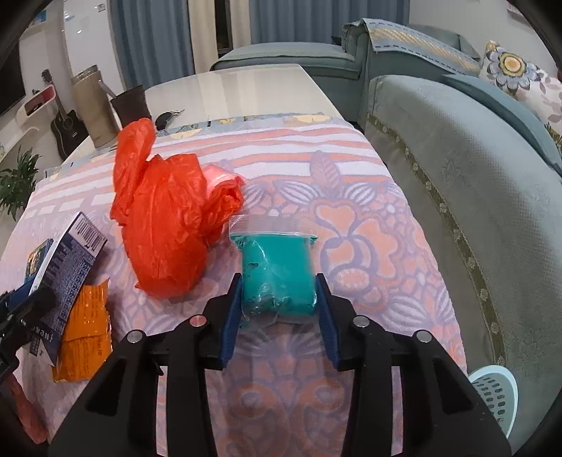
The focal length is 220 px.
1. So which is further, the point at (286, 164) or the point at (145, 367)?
Of the pair the point at (286, 164) and the point at (145, 367), the one farther out is the point at (286, 164).
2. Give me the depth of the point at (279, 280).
Relative to the camera, the point at (279, 280) sits at a depth of 10.6 cm.
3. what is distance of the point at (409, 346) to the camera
The camera depth at the point at (409, 346) is 6.4 cm.
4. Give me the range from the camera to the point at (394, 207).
The point at (394, 207) lies at roughly 16.6 cm from the camera.
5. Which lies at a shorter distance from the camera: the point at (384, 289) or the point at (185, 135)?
Of the point at (384, 289) and the point at (185, 135), the camera is closer to the point at (384, 289).
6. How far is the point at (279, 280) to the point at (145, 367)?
The distance of the point at (279, 280) from the point at (145, 367) is about 7.5 cm.
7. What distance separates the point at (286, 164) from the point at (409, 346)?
A straight line from the point at (286, 164) to the point at (409, 346) would be 18.4 cm long.
